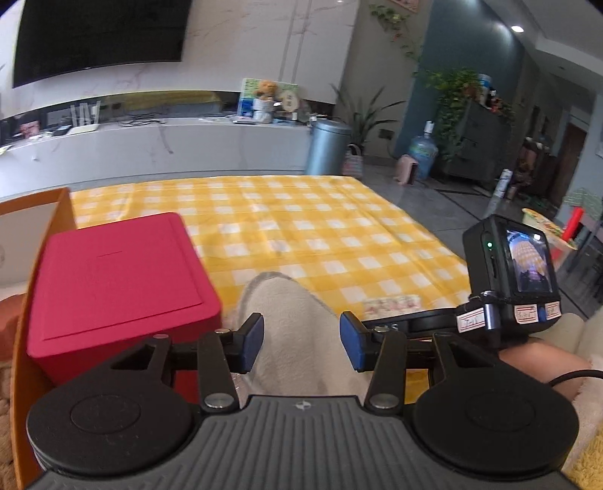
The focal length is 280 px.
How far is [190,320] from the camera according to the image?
128 mm

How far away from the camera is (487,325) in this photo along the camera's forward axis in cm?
12.5

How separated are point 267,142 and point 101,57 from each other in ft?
3.886

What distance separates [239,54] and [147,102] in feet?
2.100

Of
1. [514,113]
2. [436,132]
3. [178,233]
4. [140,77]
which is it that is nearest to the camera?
[178,233]

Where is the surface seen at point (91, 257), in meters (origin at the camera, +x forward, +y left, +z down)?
(0.144, 0.134, 0.003)

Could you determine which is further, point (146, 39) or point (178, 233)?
point (146, 39)

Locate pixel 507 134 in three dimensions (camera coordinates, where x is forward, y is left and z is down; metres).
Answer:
(2.499, -2.471, -1.420)

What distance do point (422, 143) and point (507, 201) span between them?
1.613 m

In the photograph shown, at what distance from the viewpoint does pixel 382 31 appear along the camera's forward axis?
1.612m

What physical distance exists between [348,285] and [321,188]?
309mm

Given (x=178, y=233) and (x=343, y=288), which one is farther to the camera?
(x=343, y=288)

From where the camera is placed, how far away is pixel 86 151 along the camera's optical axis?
44.83 inches

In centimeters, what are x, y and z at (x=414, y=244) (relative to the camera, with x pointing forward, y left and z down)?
(47.0, -19.8, -1.4)

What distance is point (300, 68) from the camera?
1.614 m

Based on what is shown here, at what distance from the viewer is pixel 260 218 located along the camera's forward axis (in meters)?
0.442

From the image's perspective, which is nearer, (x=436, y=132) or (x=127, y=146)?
(x=127, y=146)

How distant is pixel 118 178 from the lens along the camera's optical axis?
4.315ft

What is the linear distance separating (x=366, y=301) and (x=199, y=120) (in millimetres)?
1570

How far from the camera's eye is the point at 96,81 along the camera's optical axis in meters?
1.100

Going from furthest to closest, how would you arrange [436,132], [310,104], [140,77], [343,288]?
[436,132] > [310,104] > [140,77] > [343,288]

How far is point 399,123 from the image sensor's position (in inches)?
87.60

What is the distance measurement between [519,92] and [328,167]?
3.405 meters
